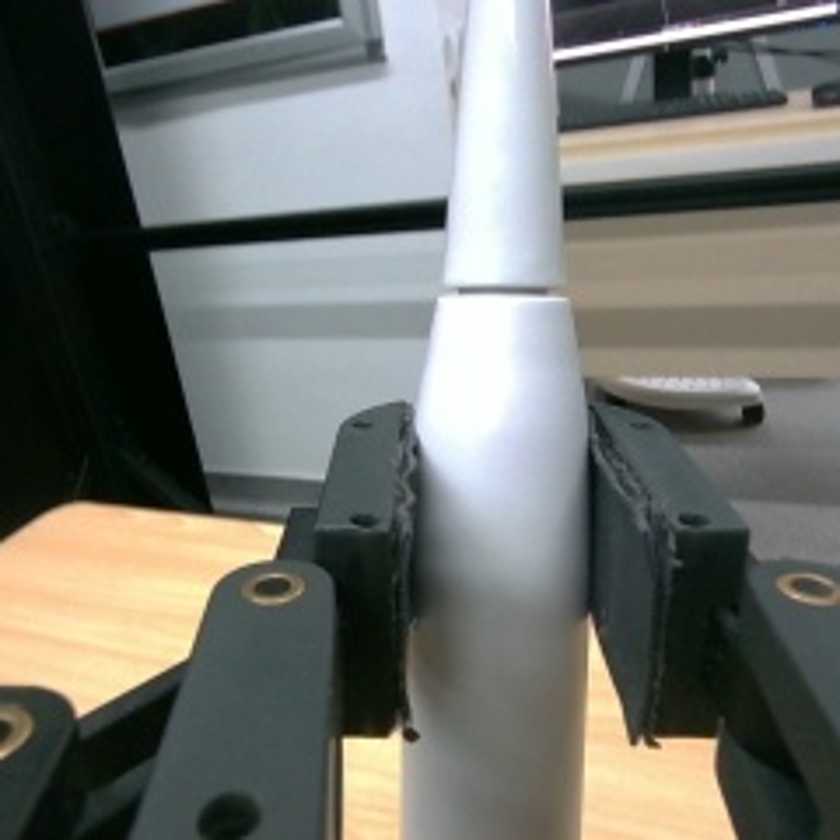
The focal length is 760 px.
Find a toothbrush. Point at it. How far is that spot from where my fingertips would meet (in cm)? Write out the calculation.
Where the fingertips would meet: pixel (488, 478), depth ≈ 11.2 cm
Toothbrush: pixel (495, 526), depth ≈ 9.5 cm
Forward = object depth - fingertip depth = 9.5 - 11.2 = -1.7 cm
Right of the fingertips ≈ -0.1 cm
Down from the fingertips ≈ 0.5 cm
Straight-line distance = √(forward² + right² + down²) = √((-1.7)² + (-0.1)² + 0.5²) = 1.8 cm
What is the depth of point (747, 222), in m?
1.124
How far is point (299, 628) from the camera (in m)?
0.066
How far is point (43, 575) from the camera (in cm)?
50.2
